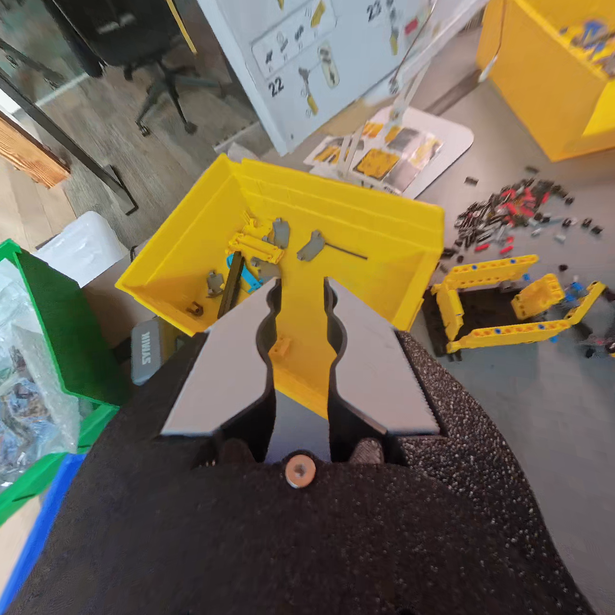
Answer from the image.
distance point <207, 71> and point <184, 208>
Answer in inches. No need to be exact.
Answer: 98 inches
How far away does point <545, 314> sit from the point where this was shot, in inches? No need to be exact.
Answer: 11 inches
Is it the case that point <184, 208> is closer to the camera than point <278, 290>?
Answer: Nope
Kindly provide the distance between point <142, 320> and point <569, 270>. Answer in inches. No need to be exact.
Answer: 22 inches
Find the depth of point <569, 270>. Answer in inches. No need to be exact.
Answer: 12 inches
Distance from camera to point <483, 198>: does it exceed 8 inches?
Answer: Yep
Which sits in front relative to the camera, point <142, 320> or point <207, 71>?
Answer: Point <142, 320>
